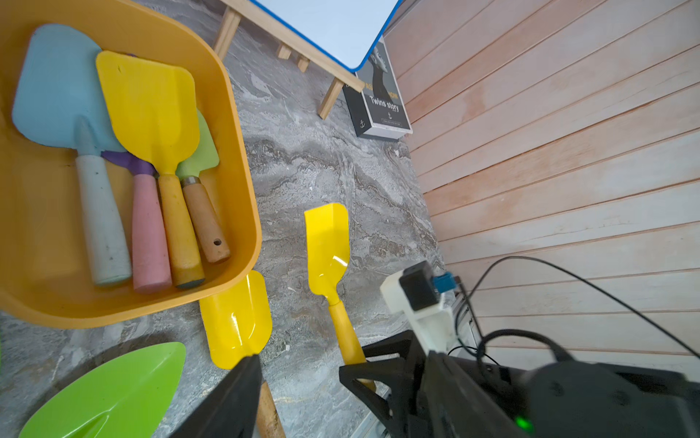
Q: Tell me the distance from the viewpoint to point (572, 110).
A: Approximately 49.1 cm.
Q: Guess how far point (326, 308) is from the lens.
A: Approximately 35.3 cm.
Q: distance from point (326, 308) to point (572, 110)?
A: Approximately 60.0 cm.
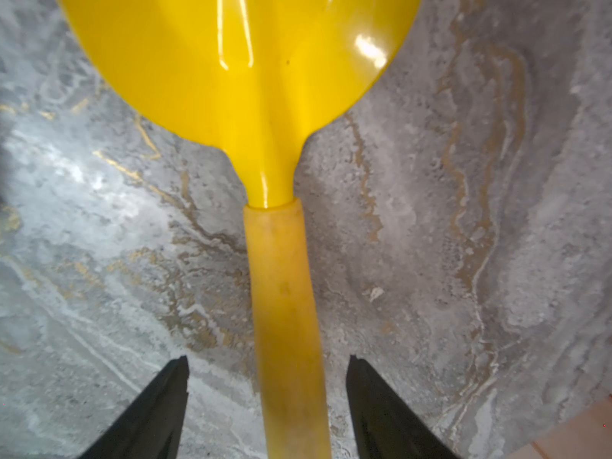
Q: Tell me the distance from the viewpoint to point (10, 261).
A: Approximately 6.7 cm.
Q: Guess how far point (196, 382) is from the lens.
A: Approximately 10.7 cm.
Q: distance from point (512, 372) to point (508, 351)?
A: Approximately 2.0 cm.
